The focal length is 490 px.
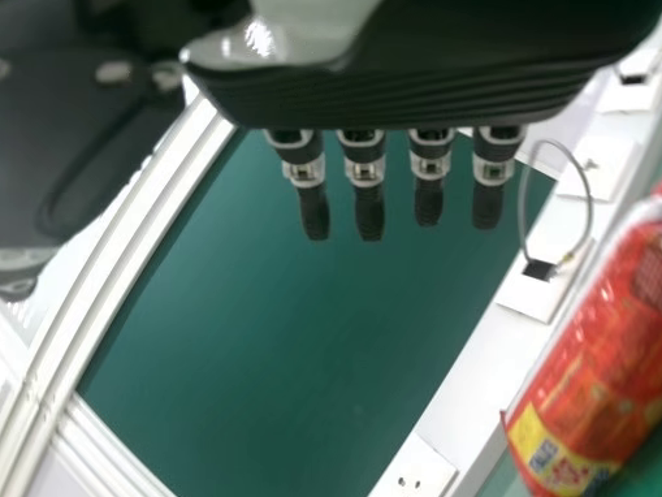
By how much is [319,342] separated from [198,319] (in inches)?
6.85

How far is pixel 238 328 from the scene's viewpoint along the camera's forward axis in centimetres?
64.1

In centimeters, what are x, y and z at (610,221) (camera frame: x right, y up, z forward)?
(28.5, 2.9, 45.2)

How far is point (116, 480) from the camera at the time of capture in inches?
24.88

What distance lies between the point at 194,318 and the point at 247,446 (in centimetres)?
18.7

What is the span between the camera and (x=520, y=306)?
0.495 m

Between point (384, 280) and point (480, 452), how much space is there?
0.247 metres

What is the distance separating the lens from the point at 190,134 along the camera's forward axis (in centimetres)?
73.2

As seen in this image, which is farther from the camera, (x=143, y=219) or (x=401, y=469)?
(x=143, y=219)

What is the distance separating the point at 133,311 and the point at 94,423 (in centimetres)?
17.9

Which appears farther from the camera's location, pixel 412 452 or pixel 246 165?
pixel 246 165

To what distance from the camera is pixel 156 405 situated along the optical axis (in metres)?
0.643

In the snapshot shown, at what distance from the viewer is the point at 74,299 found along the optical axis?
71.7 cm

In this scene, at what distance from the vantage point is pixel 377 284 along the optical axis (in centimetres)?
61.3

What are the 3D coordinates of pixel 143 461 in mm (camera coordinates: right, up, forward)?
(-267, -294, 629)

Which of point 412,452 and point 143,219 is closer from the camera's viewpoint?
point 412,452

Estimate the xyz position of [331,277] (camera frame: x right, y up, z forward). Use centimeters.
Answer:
(-0.1, -3.8, 62.9)

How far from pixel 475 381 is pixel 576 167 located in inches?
10.91

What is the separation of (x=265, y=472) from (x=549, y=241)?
0.446 metres

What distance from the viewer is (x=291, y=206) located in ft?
2.189

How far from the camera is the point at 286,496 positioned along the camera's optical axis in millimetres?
571
